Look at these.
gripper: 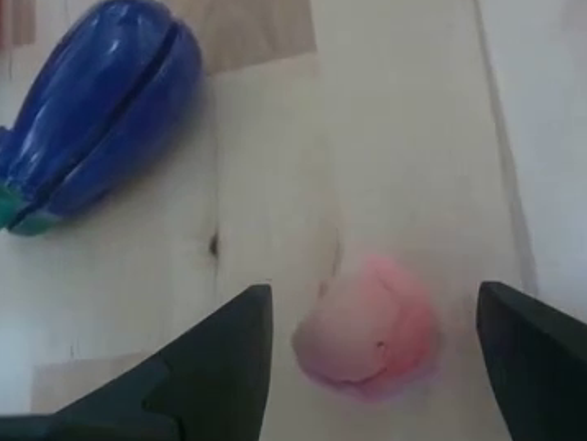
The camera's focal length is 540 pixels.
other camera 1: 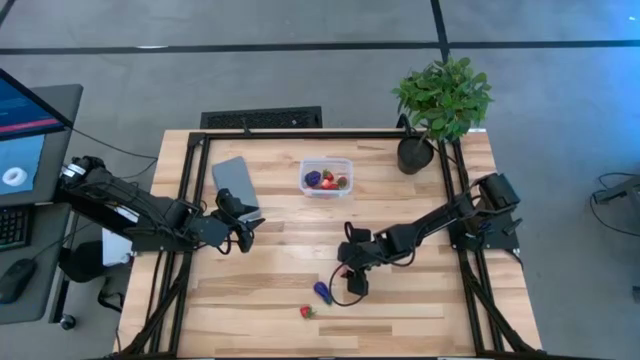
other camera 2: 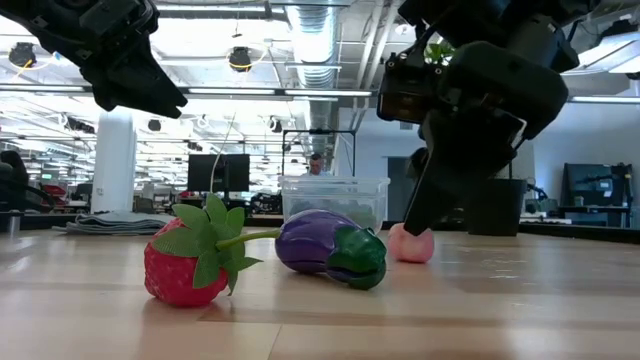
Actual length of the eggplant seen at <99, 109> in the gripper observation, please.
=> ~6.9 cm
